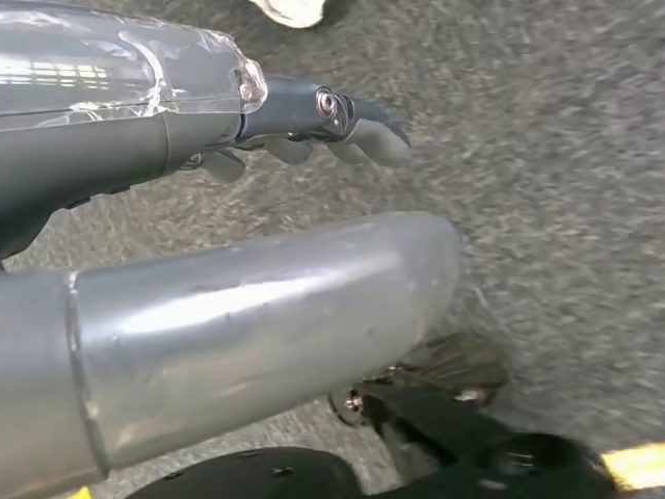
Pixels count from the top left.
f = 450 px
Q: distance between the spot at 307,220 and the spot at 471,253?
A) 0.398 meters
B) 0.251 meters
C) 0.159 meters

B

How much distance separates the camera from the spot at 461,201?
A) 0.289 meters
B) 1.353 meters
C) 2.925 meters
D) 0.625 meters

D

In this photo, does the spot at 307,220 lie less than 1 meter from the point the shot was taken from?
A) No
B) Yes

B

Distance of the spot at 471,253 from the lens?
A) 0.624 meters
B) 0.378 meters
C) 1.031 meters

A

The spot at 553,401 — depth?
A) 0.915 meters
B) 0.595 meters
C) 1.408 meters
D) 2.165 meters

B

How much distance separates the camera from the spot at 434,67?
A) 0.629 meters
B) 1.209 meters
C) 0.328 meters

A

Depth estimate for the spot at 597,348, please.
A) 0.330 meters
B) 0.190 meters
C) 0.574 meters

C

